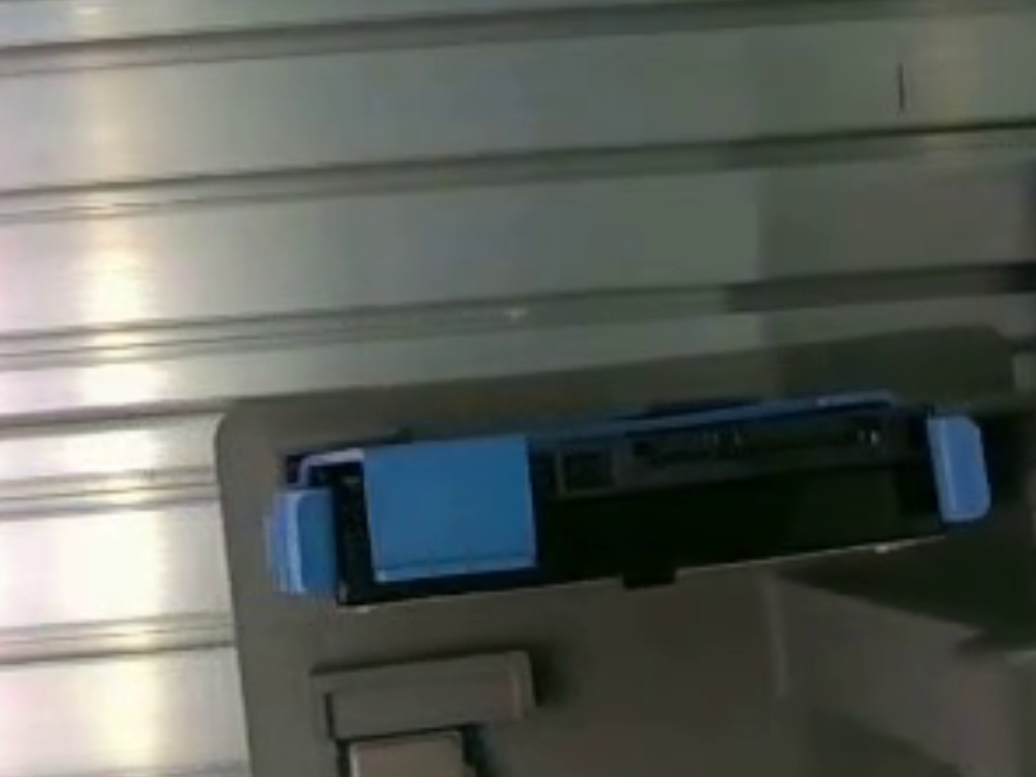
The physical width of the disk comes out to twenty-seven millimetres.
In real life, the disk is about one hundred eleven millimetres long.
